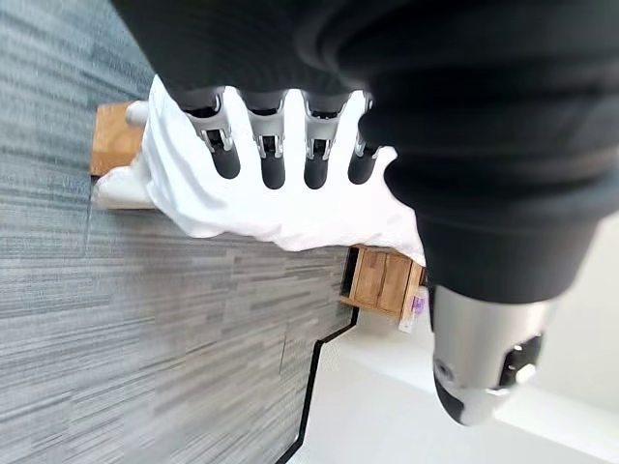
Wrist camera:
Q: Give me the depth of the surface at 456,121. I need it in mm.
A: I'd estimate 61 millimetres.
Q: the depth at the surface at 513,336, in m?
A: Approximately 0.091 metres.
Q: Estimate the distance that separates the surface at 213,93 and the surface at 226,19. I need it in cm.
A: About 4.2 centimetres.
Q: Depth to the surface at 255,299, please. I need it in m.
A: Roughly 1.157 metres from the viewpoint.
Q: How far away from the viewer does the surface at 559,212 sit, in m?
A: Maybe 0.063 metres.
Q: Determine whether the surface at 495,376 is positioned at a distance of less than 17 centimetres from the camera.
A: yes
